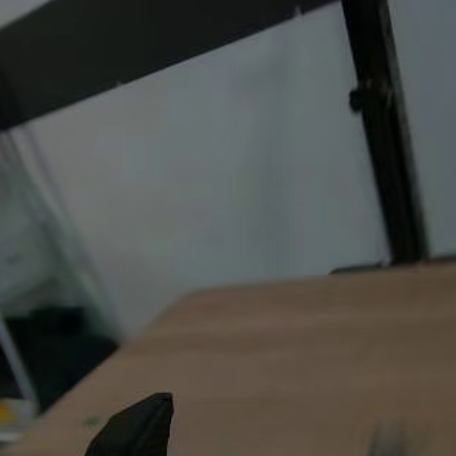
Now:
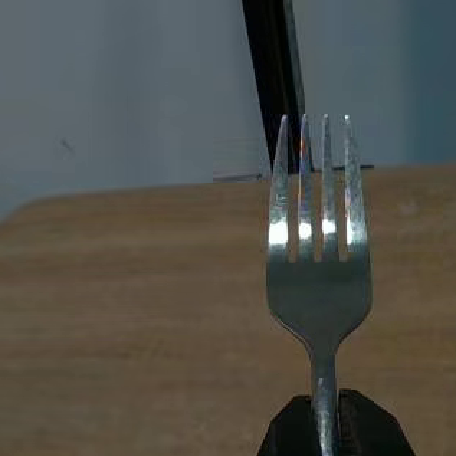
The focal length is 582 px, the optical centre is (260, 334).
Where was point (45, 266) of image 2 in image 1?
[200, 341]
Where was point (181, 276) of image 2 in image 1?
[300, 349]
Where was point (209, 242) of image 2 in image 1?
[324, 322]
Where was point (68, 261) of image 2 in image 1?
[217, 337]
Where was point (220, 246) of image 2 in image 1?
[332, 325]
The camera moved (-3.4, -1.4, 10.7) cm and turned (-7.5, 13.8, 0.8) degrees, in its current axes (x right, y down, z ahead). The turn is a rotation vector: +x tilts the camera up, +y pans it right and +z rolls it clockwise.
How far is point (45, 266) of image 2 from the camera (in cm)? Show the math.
In image 1: (200, 341)
Lens distortion: small
With the camera's turn undone = (200, 341) rotated by (7.5, -13.8, -0.8) degrees = (50, 264)
Shift in x = 50 - 45 = 5 px, too small to triangulate
Depth: about 45.3 cm
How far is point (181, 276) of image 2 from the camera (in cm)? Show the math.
In image 1: (300, 349)
Lens distortion: small
With the camera's turn undone = (300, 349) rotated by (7.5, -13.8, -0.8) degrees = (158, 272)
Shift in x = 158 - 181 = -23 px
Pixels from centre = 158 - 260 = -102 px
Depth = (focal length * move right - pixels from centre * move ahead) / shift = (582 * (-3.4) - (-102) * 10.7) / (-23) = (-1978.8 - (-1091.4)) / (-23) = -887.4 / (-23) = 38.6 cm
